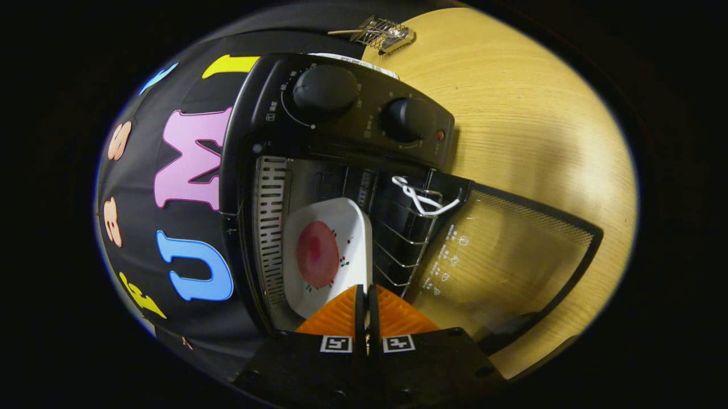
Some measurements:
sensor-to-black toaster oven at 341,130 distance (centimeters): 9.9
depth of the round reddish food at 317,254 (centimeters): 19.6
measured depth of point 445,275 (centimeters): 18.1
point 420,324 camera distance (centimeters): 8.2
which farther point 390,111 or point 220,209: point 390,111
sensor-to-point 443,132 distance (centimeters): 14.2
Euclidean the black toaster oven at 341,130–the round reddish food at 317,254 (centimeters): 15.1
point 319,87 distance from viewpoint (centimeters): 7.2
